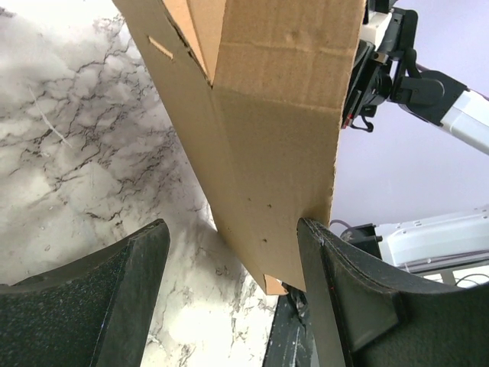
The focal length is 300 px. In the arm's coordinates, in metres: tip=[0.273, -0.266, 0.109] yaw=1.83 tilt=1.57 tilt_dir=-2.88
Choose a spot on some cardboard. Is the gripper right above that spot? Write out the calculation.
Cardboard: at (267, 176)
Where the gripper would land: (232, 224)
Gap right in the picture ≈ -0.012 m (measured in the arm's xy plane; from this camera angle, the point appears right of the landing spot)
Gap up in the picture ≈ 0.010 m
Picture right, in the arm's axes = (cos(yaw), sin(yaw)) = (cos(1.83), sin(1.83)) = (-0.256, 0.967)
Picture up, in the arm's axes = (-sin(yaw), cos(yaw)) = (-0.967, -0.256)
Move = gap right · picture right + gap up · picture up = -0.012 · (-0.256, 0.967) + 0.010 · (-0.967, -0.256) = (-0.007, -0.014) m
Target = tip + move = (0.273, -0.266) + (-0.007, -0.014) = (0.266, -0.280) m
Distance to move = √((-0.007)² + (-0.014)²) = 0.016 m
Lined up (within 0.02 m)? 0.016 < 0.02, so yes
